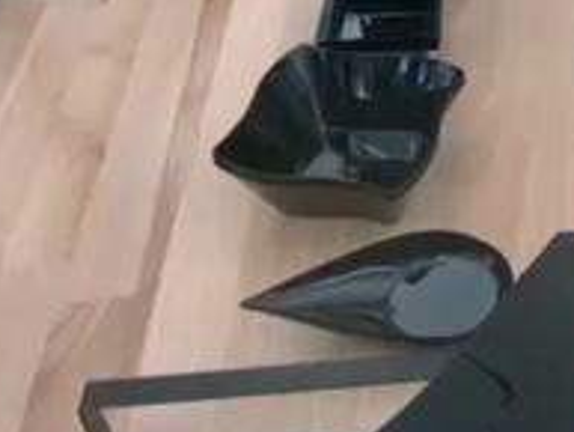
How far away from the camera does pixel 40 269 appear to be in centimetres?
65.6

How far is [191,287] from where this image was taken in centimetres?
40.9

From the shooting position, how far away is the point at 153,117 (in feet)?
2.47

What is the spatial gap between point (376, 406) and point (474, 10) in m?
0.26

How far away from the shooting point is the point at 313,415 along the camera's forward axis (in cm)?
35.5

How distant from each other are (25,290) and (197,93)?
202 mm

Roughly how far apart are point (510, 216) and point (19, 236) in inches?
15.01

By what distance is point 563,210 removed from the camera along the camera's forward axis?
40.2cm

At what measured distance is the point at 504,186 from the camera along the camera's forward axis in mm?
419

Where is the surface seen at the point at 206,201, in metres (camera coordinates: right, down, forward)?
(-0.033, -0.008, 0.448)

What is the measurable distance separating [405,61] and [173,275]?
135 mm

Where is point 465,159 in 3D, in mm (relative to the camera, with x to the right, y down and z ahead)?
(82, -26, 437)

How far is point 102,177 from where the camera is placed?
0.71 metres

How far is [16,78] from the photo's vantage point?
2.686ft

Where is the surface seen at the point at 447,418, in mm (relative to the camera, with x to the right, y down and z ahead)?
(11, 13, 65)

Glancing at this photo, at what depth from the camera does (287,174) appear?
40.1 centimetres
